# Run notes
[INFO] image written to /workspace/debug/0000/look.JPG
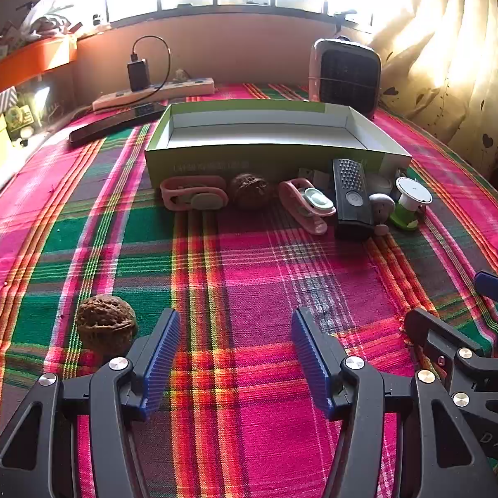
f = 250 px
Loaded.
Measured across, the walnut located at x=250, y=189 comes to 29 millimeters.
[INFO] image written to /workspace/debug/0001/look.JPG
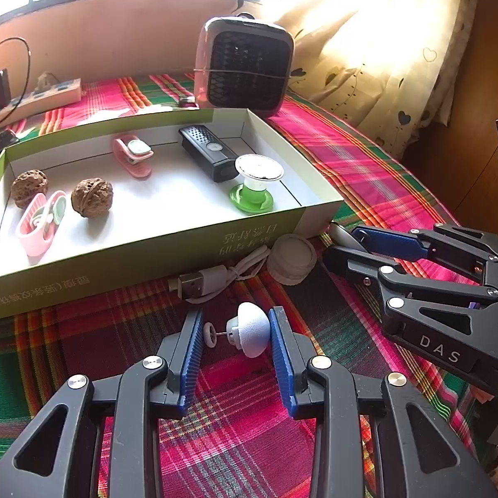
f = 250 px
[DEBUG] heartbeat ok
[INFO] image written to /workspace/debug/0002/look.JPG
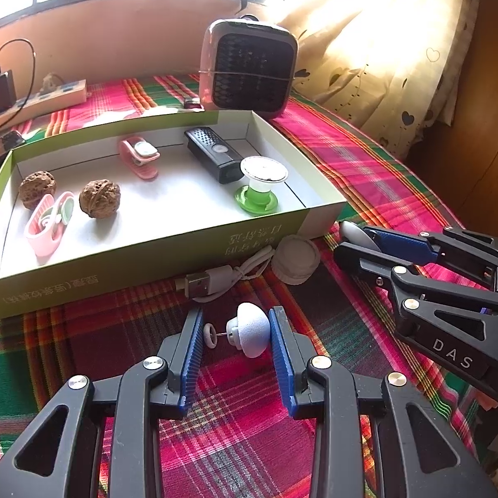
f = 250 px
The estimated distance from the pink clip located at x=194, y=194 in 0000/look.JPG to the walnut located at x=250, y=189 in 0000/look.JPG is 40 millimeters.
